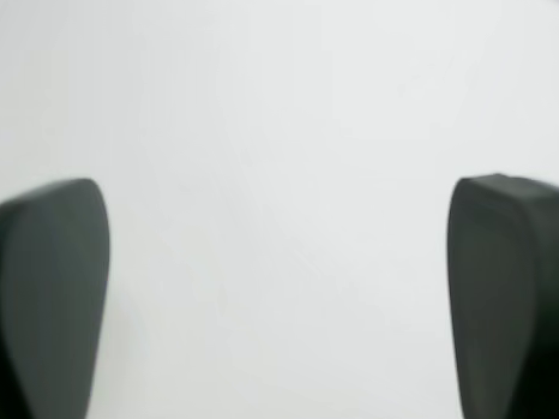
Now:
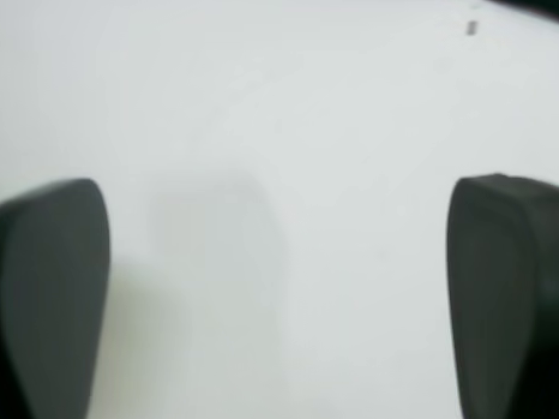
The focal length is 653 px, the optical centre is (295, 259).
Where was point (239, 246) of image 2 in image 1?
[436, 191]
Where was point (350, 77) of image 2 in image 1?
[543, 48]
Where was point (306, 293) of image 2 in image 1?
hidden
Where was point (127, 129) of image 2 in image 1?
[337, 87]
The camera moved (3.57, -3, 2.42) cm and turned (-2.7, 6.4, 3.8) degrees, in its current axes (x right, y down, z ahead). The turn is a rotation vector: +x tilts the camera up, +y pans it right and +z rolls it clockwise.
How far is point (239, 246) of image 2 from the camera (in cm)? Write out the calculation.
Match in image 1: (436, 191)
Lens distortion: small
Without the rotation = (436, 191) rotated by (2.7, -6.4, -3.8) degrees = (356, 154)
Parallax in x = 356 − 239 = 117 px
Pixels from centre = 356 − 295 = 61 px
Depth = (focal length × move right − pixels from centre × move ahead) / parallax = (653 × 3.57 − 61 × 2.42) / 117 = (2331.21 − 147.62) / 117 = 2183.59 / 117 = 18.7 cm
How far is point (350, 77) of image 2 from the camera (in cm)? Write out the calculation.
Match in image 1: (543, 48)
Lens distortion: small
Without the rotation = (543, 48) rotated by (2.7, -6.4, -3.8) degrees = (451, 8)
Parallax in x = 451 − 350 = 101 px
Pixels from centre = 451 − 295 = 156 px
Depth = (focal length × move right − pixels from centre × move ahead) / parallax = (653 × 3.57 − 156 × 2.42) / 101 = (2331.21 − 377.52) / 101 = 1953.69 / 101 = 19.3 cm
